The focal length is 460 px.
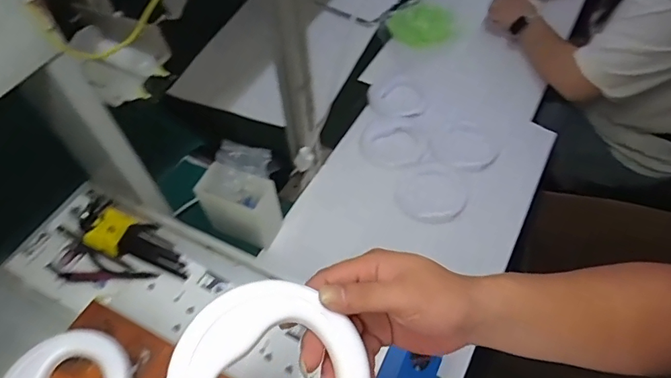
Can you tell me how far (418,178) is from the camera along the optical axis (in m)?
0.88

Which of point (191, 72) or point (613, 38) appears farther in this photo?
point (191, 72)

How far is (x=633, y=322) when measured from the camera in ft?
1.25

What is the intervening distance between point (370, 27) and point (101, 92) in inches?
30.82

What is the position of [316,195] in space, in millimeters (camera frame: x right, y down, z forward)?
(-34, 11, 834)

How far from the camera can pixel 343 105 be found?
1004 mm

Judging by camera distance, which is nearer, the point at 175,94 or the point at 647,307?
the point at 647,307

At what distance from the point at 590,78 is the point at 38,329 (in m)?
0.99

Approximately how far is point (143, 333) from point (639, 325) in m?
0.48

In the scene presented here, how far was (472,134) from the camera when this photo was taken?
0.95 metres

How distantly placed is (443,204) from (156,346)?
53.6 cm

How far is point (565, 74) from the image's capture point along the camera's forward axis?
933mm

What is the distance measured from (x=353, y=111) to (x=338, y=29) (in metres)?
0.24

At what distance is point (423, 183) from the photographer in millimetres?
869

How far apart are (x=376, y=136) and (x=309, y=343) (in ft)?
2.25

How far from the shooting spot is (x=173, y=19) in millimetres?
1251

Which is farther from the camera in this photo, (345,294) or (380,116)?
(380,116)

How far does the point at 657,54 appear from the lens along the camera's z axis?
83.1cm

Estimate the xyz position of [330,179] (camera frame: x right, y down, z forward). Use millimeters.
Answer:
(-9, -17, 847)

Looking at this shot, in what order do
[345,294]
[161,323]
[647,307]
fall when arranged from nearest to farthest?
[345,294] < [647,307] < [161,323]

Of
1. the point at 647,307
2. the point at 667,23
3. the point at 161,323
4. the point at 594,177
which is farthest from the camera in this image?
the point at 594,177

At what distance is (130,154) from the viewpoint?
0.60m

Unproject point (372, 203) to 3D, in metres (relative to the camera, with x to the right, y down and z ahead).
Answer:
(0.067, 0.026, 0.837)
